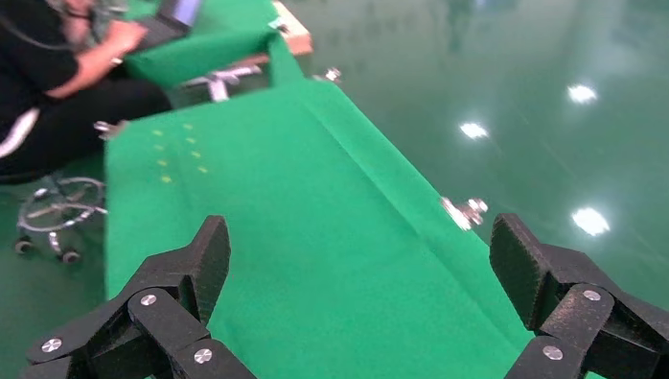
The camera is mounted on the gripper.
1. Pick the nearer of the point at (x=295, y=227) and the point at (x=291, y=359). Reply in plain English.
The point at (x=291, y=359), it seems.
2. Of the point at (x=332, y=262) and the point at (x=85, y=274), which is a longer way from the camera? Reply in plain English.
That would be the point at (x=85, y=274).
3. The point at (x=403, y=238) further away than the point at (x=62, y=250)? Return a boolean.
false
4. Tell me if the point at (x=192, y=61) is beyond 1000 mm from the camera. Return a boolean.
true
5. What's the 3D distance the point at (x=403, y=238) to the point at (x=62, y=250) (millimeters)? Reply in plain English.
About 1376 mm apart.
6. Estimate, in the real 3D scene, the distance from the point at (x=85, y=274) to the point at (x=291, y=359). In millimeters, please. Reply in plain English.
Approximately 1227 mm.
